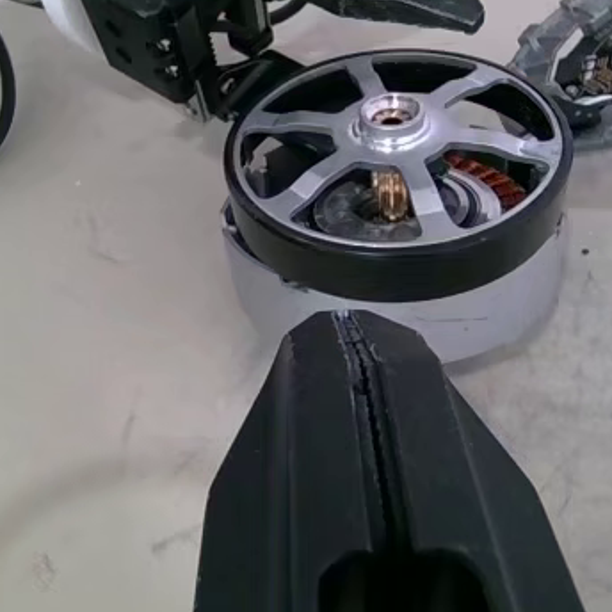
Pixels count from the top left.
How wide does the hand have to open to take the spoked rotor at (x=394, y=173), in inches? 3.2 in.
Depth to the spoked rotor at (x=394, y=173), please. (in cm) 16.7 cm.
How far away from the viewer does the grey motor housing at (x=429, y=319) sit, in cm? 16.7 cm.
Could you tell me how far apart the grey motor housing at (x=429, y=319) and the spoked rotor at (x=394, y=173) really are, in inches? 1.4 in.
